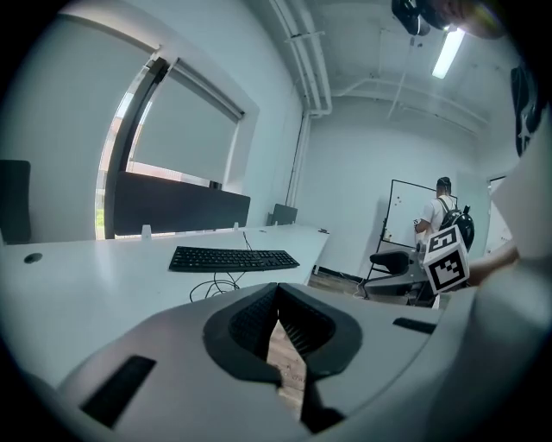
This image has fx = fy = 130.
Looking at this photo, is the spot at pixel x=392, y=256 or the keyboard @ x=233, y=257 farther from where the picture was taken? The keyboard @ x=233, y=257.
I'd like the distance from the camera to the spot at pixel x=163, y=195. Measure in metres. 0.421 metres.
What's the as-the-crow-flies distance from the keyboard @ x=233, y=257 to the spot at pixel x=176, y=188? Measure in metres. 0.384 metres.
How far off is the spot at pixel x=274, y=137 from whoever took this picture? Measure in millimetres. 1224 millimetres.
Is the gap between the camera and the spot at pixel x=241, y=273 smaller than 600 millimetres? Yes.
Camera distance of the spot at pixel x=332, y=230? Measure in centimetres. 207.0 centimetres.
